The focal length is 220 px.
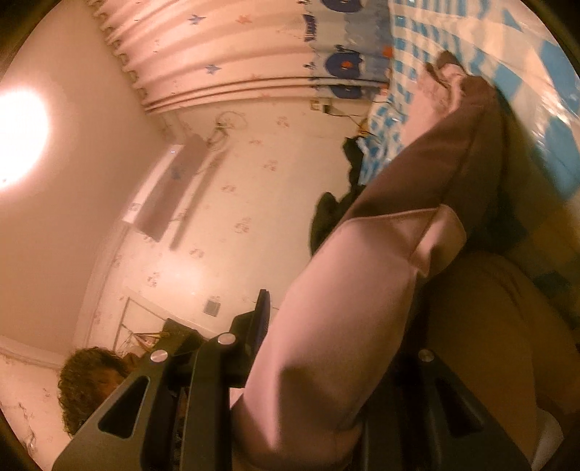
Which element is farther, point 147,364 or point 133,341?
point 133,341

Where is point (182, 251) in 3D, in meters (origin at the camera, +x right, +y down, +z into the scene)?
(-0.721, 0.052, 1.367)

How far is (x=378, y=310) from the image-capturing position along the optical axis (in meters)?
0.065

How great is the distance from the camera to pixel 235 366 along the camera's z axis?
0.071 metres

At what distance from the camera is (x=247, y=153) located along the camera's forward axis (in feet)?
5.525

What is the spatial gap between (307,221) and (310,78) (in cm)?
90.6

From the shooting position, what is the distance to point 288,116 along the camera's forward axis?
61.59 inches

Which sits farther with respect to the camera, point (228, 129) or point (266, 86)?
point (228, 129)

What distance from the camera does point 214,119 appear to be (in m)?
1.721

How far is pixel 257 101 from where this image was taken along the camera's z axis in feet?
4.894

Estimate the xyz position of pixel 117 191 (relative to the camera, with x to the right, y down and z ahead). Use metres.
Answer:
(-1.499, -0.453, 1.466)

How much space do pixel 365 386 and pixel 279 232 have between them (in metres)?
1.266

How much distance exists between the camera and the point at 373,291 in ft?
0.221

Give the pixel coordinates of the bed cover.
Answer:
[544, 73]

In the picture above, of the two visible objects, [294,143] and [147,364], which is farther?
[294,143]

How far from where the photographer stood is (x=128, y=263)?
1.402m

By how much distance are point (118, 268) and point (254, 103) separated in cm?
172.2

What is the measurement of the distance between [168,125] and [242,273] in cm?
176.5
